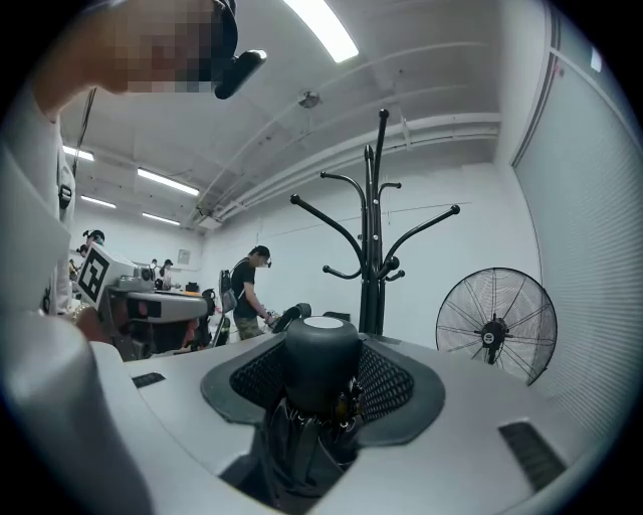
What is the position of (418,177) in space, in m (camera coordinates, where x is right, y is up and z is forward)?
(1.094, 0.908, 1.429)

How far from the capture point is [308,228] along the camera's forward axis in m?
2.181

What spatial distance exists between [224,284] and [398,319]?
174.4 centimetres

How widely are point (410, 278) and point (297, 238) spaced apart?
160.9cm

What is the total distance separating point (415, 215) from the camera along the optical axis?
1394 mm

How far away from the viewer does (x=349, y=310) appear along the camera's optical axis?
1.624 metres

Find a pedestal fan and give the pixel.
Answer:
(495, 328)

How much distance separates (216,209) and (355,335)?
4394 mm

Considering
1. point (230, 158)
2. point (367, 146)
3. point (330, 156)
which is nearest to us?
point (367, 146)

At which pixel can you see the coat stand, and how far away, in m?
(377,263), 0.318 m

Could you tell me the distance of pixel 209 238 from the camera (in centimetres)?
494.4

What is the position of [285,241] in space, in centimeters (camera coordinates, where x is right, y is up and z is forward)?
(-58.3, 25.7, 241.3)

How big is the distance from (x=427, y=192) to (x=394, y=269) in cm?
168.7

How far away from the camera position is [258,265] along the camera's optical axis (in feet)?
5.002

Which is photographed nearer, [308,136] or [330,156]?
[330,156]

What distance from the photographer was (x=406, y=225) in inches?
56.44

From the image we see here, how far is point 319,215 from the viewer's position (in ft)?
1.030

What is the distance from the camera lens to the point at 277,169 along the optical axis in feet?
8.178

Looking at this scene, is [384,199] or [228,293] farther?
[384,199]
